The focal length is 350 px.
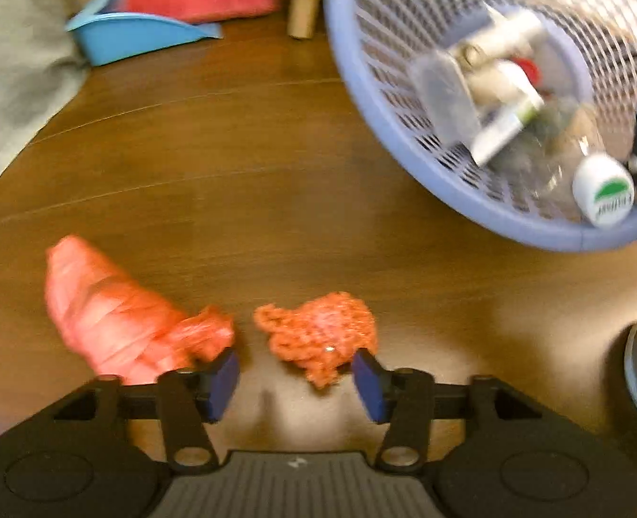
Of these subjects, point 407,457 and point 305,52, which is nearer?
point 407,457

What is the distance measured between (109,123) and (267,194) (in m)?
0.237

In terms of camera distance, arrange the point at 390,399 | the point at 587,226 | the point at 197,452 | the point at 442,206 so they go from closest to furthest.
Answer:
the point at 197,452 → the point at 390,399 → the point at 587,226 → the point at 442,206

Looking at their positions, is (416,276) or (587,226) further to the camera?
(416,276)

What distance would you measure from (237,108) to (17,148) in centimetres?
32.8

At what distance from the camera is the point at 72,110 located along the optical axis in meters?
0.371

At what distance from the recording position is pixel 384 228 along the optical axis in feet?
0.814

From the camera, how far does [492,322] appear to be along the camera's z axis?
0.210m

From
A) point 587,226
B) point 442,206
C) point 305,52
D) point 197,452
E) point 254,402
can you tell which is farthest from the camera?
point 305,52

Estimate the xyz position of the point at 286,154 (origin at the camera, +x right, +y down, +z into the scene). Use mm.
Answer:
(-26, -87, 289)

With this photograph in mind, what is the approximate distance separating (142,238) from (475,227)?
9.89 inches

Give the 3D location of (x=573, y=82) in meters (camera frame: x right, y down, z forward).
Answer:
(0.232, -0.164, 0.232)

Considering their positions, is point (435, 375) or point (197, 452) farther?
point (435, 375)

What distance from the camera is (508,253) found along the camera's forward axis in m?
0.237

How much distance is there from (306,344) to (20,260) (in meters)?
0.282

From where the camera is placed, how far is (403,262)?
234mm

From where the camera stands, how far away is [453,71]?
170 millimetres

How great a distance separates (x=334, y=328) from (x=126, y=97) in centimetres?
39.2

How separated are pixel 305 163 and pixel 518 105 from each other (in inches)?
6.68

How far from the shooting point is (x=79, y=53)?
1.314ft

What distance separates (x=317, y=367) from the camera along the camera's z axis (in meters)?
0.175

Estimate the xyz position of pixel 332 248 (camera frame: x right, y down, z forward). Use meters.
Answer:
(0.010, -0.007, 0.240)

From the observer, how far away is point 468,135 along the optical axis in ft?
0.618
